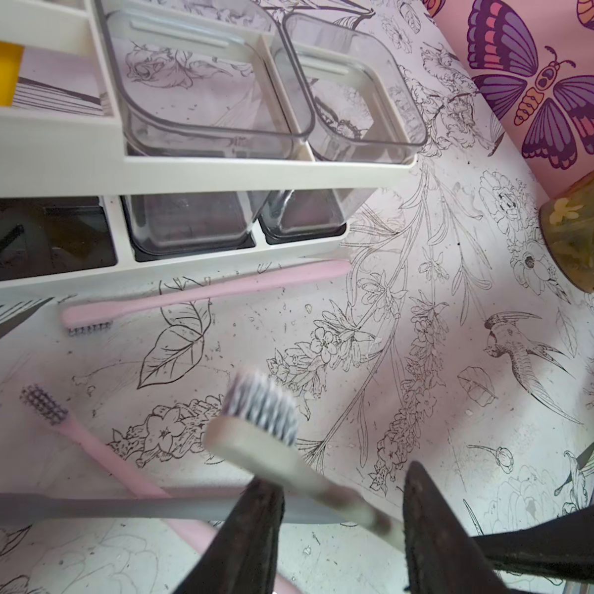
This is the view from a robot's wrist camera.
Projected onto the approach axis, the distance from the fingertips to the pink toothbrush at column 194, row 530 comes to 3.2 cm.
Seen from the wrist camera, the pink toothbrush at column 194, row 530 is offset from the fingertips by 7.3 cm left.
For the fingers to point right at the pink toothbrush at column 194, row 530, the wrist-cam view says move down.
